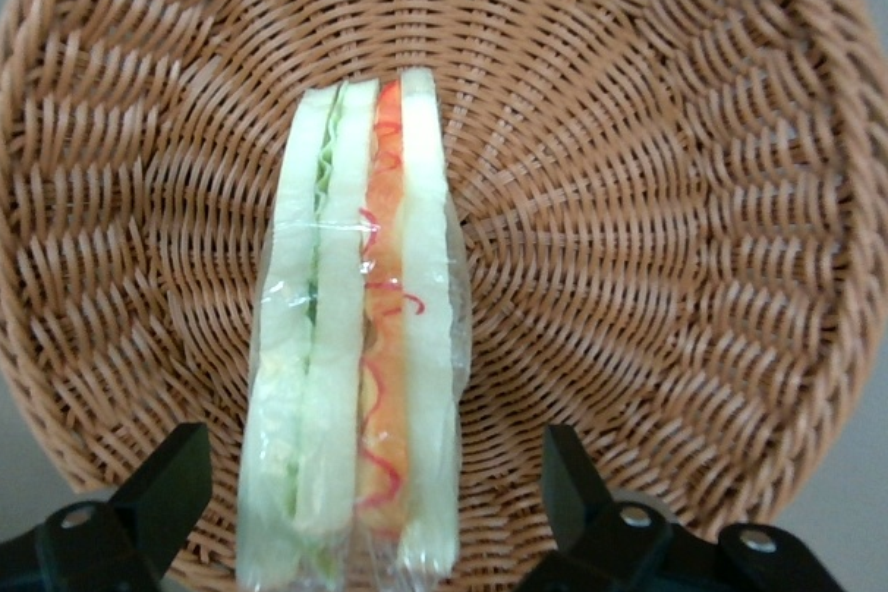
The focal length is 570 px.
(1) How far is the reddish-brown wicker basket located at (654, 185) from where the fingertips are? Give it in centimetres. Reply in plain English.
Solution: Distance from the claw tips to the reddish-brown wicker basket located at (654, 185) is estimated at 13.1 centimetres.
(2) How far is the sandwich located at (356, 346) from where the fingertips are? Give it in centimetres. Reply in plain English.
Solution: Distance from the claw tips to the sandwich located at (356, 346) is estimated at 3.9 centimetres.
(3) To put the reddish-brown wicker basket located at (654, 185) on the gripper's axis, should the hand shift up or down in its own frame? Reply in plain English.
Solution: In the gripper's own frame, the vertical direction toward the reddish-brown wicker basket located at (654, 185) is up.
